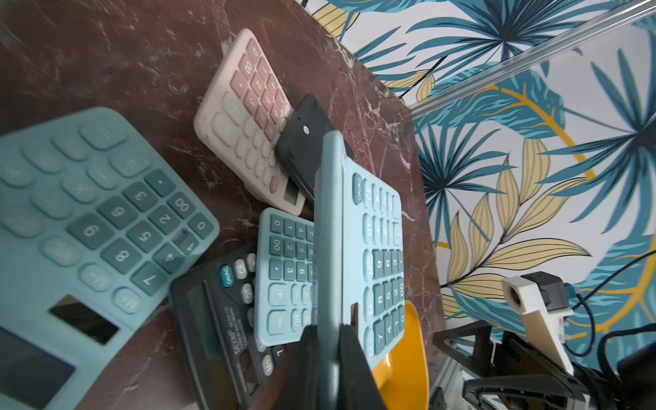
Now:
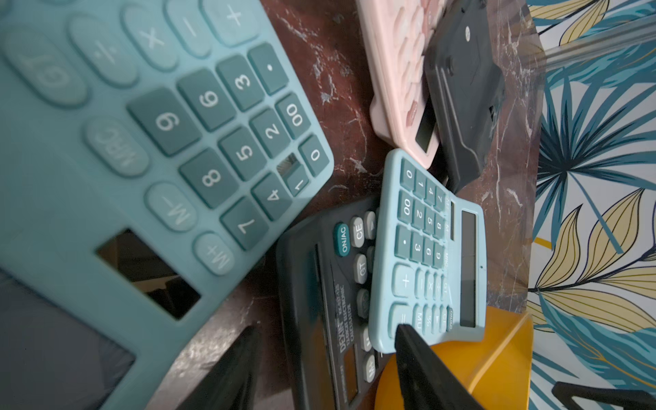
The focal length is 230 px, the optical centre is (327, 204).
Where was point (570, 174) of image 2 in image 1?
[446, 190]
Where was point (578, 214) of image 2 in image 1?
[458, 218]
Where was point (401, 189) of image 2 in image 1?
[271, 234]
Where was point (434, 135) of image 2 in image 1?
[300, 193]
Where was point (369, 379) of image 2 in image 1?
[267, 373]
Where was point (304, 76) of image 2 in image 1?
[193, 176]
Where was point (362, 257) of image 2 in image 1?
[246, 285]
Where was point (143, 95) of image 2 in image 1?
[75, 220]
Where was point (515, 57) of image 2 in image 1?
[378, 118]
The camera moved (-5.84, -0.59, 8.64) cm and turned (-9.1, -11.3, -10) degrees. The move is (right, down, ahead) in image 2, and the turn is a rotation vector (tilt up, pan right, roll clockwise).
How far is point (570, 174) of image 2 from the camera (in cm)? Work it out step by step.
Match in image 1: (446, 190)
Lens distortion: small
With the camera's turn undone = (446, 190) rotated by (9.1, 11.3, 10) degrees = (518, 177)
Disparity in x = 518 - 570 = -52 px
Pixels from centre = 518 - 327 = 191 px
Depth = (focal length * move right - pixels from centre * move ahead) / disparity = (230 * (-5.84) - 191 * 8.64) / (-52) = (-1343.2 - 1650.24) / (-52) = -2993.44 / (-52) = 57.6 cm
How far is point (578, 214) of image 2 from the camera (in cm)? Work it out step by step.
Match in image 1: (458, 218)
Lens distortion: small
With the camera's turn undone = (458, 218) rotated by (9.1, 11.3, 10) degrees = (523, 211)
Disparity in x = 523 - 578 = -55 px
Pixels from centre = 523 - 327 = 196 px
Depth = (focal length * move right - pixels from centre * move ahead) / disparity = (230 * (-5.84) - 196 * 8.64) / (-55) = (-1343.2 - 1693.44) / (-55) = -3036.64 / (-55) = 55.2 cm
